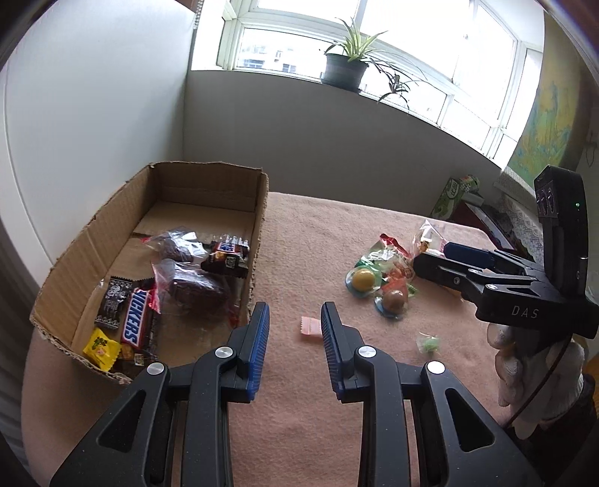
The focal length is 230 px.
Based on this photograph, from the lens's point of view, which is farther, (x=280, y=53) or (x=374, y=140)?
(x=280, y=53)

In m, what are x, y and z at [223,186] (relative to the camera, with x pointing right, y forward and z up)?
(-0.093, 0.283, 0.081)

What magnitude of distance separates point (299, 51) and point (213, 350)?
1549 millimetres

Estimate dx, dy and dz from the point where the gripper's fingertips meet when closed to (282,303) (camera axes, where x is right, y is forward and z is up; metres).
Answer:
(-0.012, 0.084, -0.017)

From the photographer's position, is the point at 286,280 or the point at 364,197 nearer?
the point at 286,280

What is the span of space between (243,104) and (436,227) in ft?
2.048

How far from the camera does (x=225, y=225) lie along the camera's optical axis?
0.273 meters

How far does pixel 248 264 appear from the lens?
0.593ft

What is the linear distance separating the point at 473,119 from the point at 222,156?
80.11 inches

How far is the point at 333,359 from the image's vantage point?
7.8 centimetres

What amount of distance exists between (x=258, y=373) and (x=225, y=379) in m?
0.014

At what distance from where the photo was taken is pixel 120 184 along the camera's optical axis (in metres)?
0.316

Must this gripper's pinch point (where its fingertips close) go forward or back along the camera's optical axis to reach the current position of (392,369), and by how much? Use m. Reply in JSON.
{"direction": "back", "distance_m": 0.066}

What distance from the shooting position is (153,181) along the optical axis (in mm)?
260

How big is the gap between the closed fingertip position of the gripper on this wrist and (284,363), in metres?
0.068

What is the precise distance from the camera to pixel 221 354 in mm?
76

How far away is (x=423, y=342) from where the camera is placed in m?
0.205

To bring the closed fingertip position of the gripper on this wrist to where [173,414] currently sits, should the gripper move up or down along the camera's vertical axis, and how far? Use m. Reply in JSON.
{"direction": "down", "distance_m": 0.021}

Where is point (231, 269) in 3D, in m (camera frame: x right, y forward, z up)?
(-0.052, 0.181, -0.017)

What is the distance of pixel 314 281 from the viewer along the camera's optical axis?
0.245 metres

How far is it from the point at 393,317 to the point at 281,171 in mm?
660

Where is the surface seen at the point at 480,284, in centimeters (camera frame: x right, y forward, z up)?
(11.9, 11.1, -2.3)

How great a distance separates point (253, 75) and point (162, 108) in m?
0.291

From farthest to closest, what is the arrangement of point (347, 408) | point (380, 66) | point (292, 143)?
point (292, 143) → point (380, 66) → point (347, 408)

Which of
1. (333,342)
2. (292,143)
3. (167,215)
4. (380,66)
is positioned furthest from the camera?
(292,143)

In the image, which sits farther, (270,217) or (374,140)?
(374,140)

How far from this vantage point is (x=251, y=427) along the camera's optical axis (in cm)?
12.3
